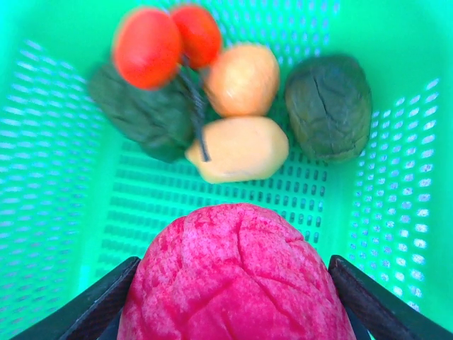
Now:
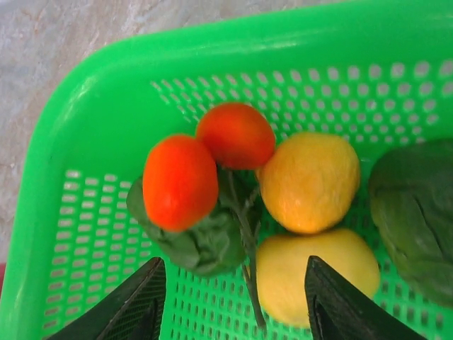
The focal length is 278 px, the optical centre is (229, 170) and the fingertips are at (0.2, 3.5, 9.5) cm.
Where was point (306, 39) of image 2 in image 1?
out of view
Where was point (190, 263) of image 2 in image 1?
[142, 136]
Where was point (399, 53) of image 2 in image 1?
out of view
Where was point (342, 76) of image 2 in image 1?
out of view
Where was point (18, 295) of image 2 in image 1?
out of view
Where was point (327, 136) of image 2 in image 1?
[259, 47]
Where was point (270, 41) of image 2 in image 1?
out of view
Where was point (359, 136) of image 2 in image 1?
[280, 57]
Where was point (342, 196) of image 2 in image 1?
[268, 87]
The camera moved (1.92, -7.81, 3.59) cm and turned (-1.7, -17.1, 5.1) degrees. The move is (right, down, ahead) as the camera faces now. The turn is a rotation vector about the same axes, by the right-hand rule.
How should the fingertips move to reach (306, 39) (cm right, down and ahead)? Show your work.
Match in image 1: out of view, so can't triangulate
Estimated depth: about 9.7 cm
Right of the camera = (x - centre x) * depth / focal length = (306 - 229) * 9.7 / 278 = 2.7 cm
Down from the camera = (y - centre y) * depth / focal length = (39 - 170) * 9.7 / 278 = -4.6 cm
From the fingertips = (right, down, depth) - fingertips = (2.7, -4.6, 9.7) - (0.2, 3.5, 9.5) = (2.5, -8.1, 0.2) cm
Between the fingers? no
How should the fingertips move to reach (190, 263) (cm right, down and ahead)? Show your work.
Match in image 1: (142, 136)
Lens distortion: small
Without the rotation = (142, 136) rotated by (1.7, 17.1, -5.1) degrees = (225, 133)
Disparity in y = 133 - 263 = -130 px
Pixels from centre = 133 - 170 = -37 px
Depth = (focal length * move down - pixels from centre * move ahead) / disparity = (278 * (-7.81) - (-37) * 3.59) / (-130) = (-2171.18 - (-132.83)) / (-130) = -2038.35 / (-130) = 15.7 cm
Right of the camera = (x - centre x) * depth / focal length = (190 - 229) * 15.7 / 278 = -2.2 cm
Down from the camera = (y - centre y) * depth / focal length = (263 - 170) * 15.7 / 278 = 5.3 cm
From the fingertips = (right, down, depth) - fingertips = (-2.2, 5.3, 15.7) - (0.2, 3.5, 9.5) = (-2.4, 1.8, 6.2) cm
Between the fingers? no
